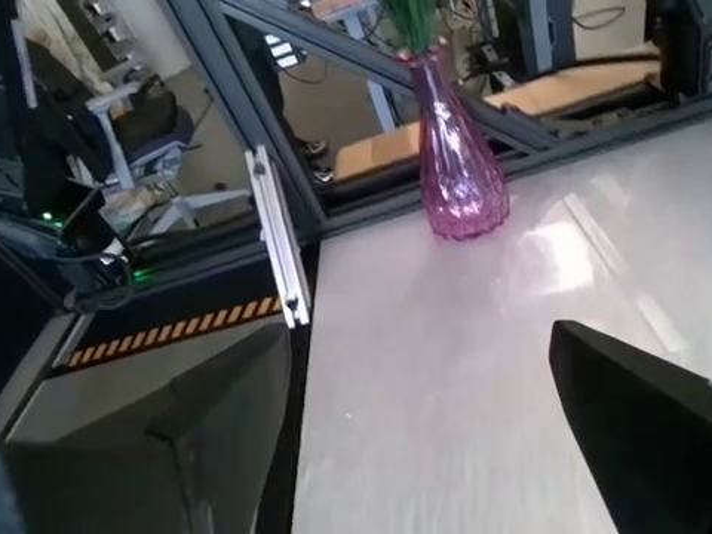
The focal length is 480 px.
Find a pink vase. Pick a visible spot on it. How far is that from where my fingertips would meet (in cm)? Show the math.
Where the fingertips would meet: at (417, 345), depth ≈ 10.9 cm
Pink vase: at (462, 181), depth ≈ 36.5 cm
Ahead = object depth − fingertip depth = 36.5 − 10.9 = 25.6 cm
Right of the fingertips ≈ 5.9 cm
Down from the fingertips ≈ -8.0 cm
Total distance = √(ahead² + right² + down²) = √(25.6² + 5.9² + (-8.0)²) = 27.5 cm
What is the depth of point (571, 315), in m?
0.301
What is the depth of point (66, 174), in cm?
48.4
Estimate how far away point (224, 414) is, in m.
0.072
